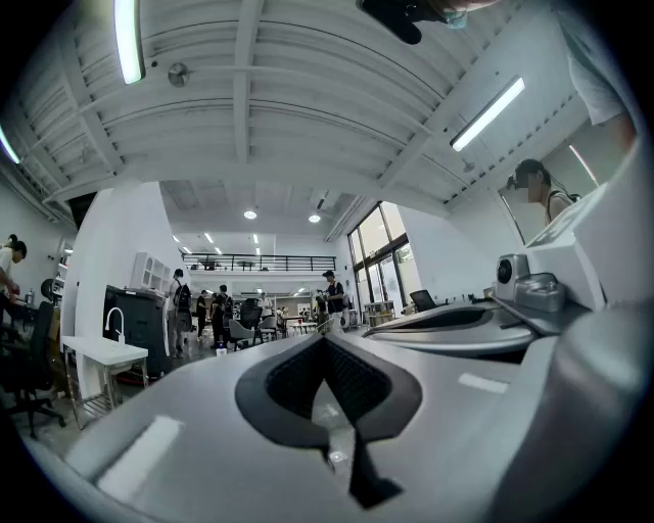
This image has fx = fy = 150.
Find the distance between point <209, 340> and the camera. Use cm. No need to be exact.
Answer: approx. 354cm
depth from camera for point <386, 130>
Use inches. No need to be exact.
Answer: approx. 54in
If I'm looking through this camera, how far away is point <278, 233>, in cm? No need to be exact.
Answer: approx. 675cm
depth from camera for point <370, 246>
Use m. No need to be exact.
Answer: approx. 5.89m
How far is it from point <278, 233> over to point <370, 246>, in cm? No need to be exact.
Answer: approx. 400cm
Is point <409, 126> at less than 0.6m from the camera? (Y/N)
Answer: N
